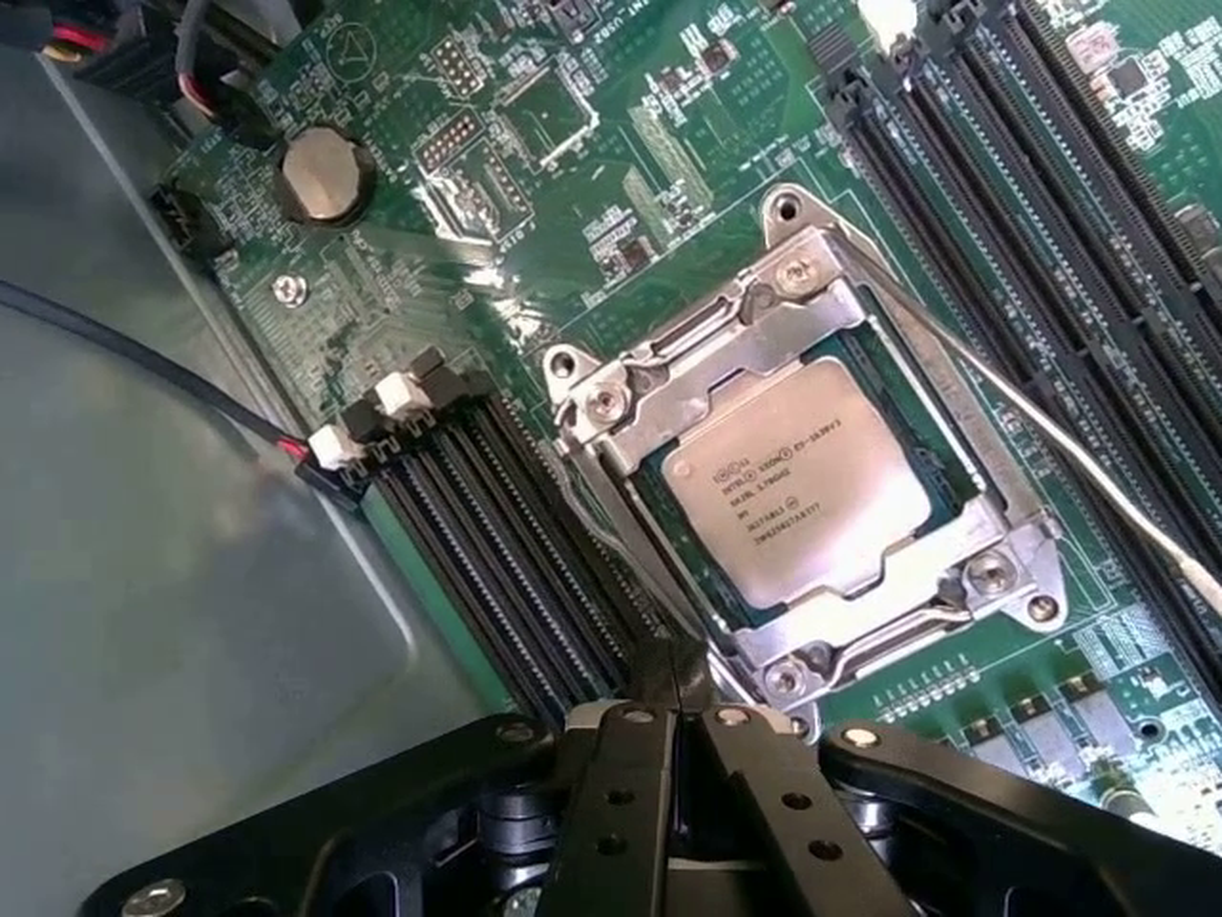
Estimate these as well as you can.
Q1. Taking the small square silver-topped cpu as the fixed target, in which direction, right or left, must the green board at <569, 186> travel within the frame?
A1. Right

Q2. If the small square silver-topped cpu were slid to the green board at <569, 186>, which way would it move in the image, down or up?
A2. Up

Q3. Estimate the width of the small square silver-topped cpu: is it below 80mm?
A3. Yes

